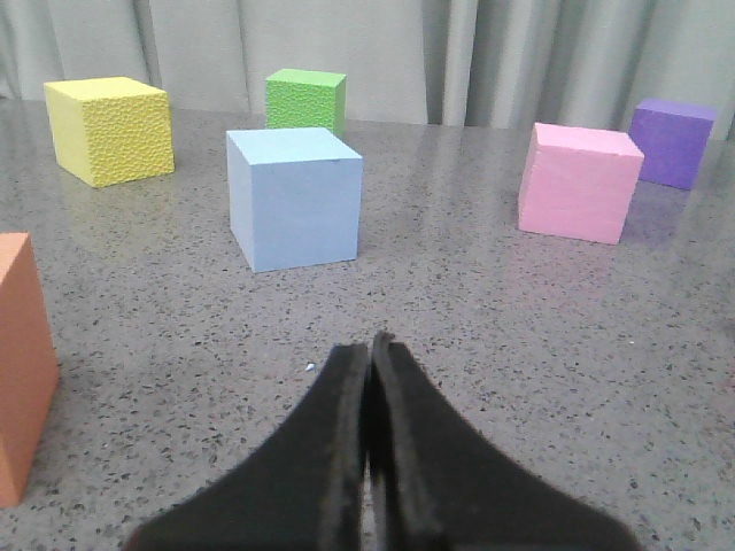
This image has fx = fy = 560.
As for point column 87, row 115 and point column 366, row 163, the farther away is point column 366, row 163.
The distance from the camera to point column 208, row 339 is 24.4 cm.
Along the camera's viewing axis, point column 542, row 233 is 37.3 cm out.
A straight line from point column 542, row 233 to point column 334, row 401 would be 30.6 cm long.
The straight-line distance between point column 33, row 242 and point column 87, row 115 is 9.9 cm.
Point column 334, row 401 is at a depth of 9.4 cm.
